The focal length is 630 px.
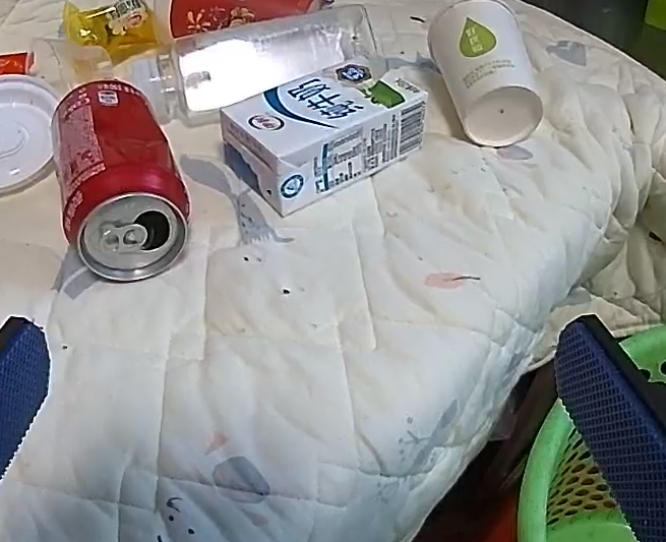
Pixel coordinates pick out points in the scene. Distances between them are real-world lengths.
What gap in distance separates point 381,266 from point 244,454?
4.79 inches

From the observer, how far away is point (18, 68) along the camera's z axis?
42.7cm

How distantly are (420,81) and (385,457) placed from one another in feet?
0.950

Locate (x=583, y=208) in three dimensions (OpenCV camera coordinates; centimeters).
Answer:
(15.1, -3.2, 35.6)

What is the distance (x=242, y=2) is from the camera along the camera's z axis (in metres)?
0.429

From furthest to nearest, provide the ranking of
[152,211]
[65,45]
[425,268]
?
[65,45] → [425,268] → [152,211]

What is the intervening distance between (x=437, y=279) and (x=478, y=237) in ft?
0.130

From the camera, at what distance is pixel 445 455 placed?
0.308 m

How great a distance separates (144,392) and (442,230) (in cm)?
17.7

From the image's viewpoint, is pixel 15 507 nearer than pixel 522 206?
Yes

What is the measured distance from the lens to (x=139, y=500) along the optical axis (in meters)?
0.228

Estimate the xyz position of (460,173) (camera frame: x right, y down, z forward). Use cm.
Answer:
(7.6, -5.7, 36.5)

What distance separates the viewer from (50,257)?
0.321 meters

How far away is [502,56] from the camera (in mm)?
362

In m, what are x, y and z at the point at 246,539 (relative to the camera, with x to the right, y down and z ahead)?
(-0.031, 0.105, 0.225)

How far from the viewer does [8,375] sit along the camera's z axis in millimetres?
97

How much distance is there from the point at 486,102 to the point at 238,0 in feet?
0.666

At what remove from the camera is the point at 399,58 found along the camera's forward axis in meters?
0.472

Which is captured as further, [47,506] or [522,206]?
[522,206]

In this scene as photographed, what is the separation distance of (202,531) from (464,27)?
0.330 m

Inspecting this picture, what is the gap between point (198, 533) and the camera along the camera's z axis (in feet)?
0.728

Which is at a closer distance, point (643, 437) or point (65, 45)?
point (643, 437)

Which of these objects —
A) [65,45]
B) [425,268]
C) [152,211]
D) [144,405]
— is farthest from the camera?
[65,45]
